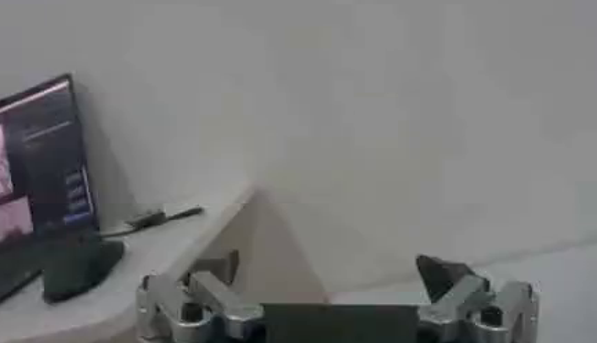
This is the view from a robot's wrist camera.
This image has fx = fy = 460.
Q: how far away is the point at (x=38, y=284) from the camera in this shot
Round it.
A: The point at (x=38, y=284) sits about 55 centimeters away.
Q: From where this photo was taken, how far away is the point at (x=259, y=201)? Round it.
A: The camera is 71 centimeters from the point at (x=259, y=201).
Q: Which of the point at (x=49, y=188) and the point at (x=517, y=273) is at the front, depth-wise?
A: The point at (x=517, y=273) is closer to the camera.
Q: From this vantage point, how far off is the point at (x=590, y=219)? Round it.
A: Estimated at 59 centimeters.
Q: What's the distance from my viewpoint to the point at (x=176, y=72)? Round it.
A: Depth: 69 centimeters.
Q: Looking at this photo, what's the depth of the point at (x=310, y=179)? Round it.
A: Close to 68 centimeters.
